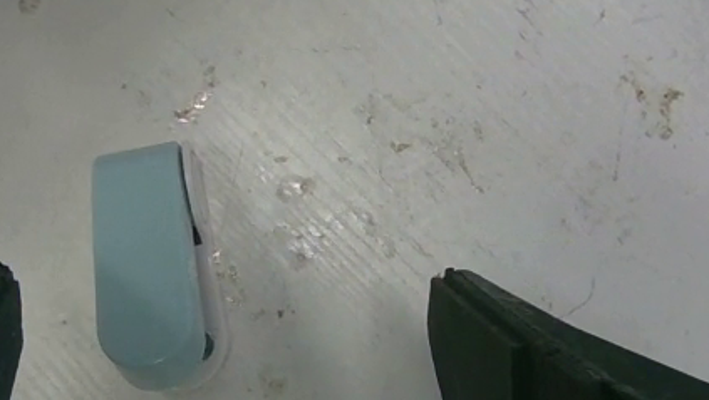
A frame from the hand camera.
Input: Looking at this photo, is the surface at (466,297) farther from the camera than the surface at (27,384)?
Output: Nope.
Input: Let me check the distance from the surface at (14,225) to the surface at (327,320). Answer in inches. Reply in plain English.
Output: I'd say 3.7 in.
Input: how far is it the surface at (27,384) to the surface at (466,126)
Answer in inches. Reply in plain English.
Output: It comes to 5.7 in.
